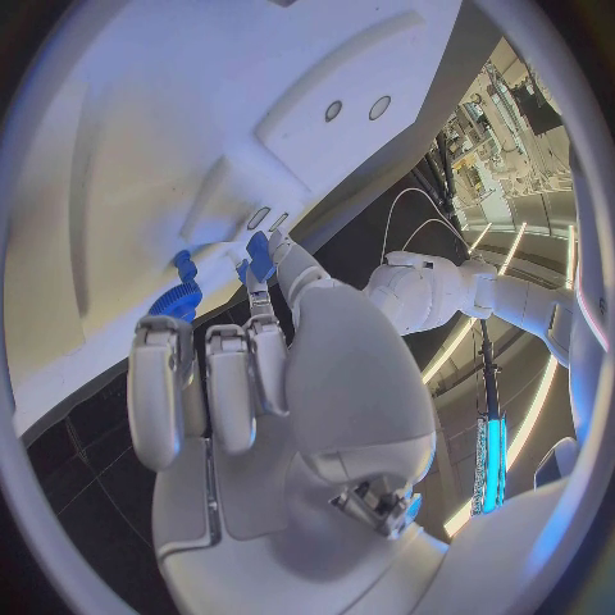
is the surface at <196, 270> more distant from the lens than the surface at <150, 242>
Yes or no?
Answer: yes
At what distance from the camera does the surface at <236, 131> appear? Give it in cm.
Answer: That's 6.2 centimetres.
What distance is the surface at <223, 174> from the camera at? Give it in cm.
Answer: Approximately 7.6 centimetres.
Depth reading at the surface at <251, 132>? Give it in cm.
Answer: 6.8 centimetres or so.
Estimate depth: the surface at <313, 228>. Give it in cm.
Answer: Roughly 33.2 centimetres.
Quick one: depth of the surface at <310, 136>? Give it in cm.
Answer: 8.8 centimetres or so.
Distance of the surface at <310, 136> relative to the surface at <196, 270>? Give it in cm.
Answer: approx 10.8 centimetres
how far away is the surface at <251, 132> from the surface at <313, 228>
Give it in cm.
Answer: Around 27.3 centimetres, point to point.
